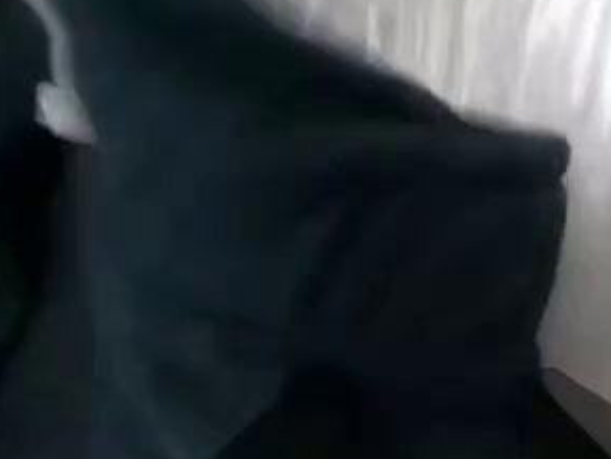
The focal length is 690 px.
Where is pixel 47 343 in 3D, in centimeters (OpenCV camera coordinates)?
(-5.4, 2.4, 14.9)

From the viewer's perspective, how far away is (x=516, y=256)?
114 mm

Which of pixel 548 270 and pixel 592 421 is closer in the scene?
pixel 592 421

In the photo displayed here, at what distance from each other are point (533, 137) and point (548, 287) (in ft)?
0.086

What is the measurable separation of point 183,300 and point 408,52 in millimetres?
63

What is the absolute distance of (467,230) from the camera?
0.378ft

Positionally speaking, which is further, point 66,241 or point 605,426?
point 66,241

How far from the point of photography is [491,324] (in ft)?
0.375

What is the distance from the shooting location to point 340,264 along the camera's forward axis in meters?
0.117

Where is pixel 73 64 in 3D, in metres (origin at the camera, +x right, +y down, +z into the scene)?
(-0.044, -0.031, 0.137)

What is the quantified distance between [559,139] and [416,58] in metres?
0.032

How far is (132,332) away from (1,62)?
0.187 feet

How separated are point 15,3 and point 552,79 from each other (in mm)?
103

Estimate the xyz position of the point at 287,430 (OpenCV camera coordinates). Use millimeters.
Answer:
(-2, 23, 79)

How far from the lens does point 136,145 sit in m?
0.129

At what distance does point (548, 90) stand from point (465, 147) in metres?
0.022

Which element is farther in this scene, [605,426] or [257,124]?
[257,124]

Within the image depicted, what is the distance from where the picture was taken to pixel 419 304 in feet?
0.378

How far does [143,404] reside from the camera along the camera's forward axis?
0.426 feet

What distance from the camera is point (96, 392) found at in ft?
0.457

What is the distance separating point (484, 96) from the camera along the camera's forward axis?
0.127 m
